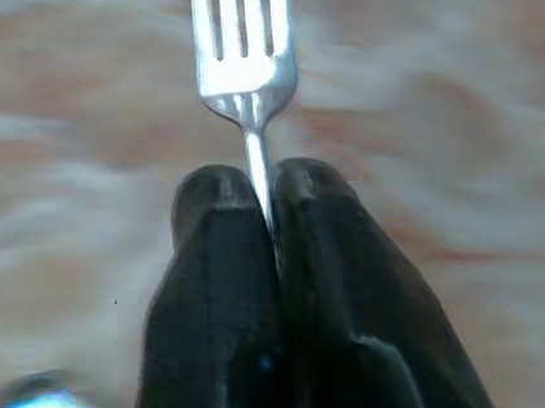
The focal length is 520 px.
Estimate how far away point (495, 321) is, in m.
0.146
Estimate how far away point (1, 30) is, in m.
0.313
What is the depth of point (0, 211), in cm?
19.8
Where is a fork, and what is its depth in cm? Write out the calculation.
Location: (248, 85)
Opposite edges: (198, 77), (296, 69)
Span in the image = sqrt((296 - 198)^2 + (77 - 69)^2) = 98 px
Real span ≈ 2.2 cm
Distance = focal length * real span / span in the image = 520 * 2.2 / 98 = 11.7 cm
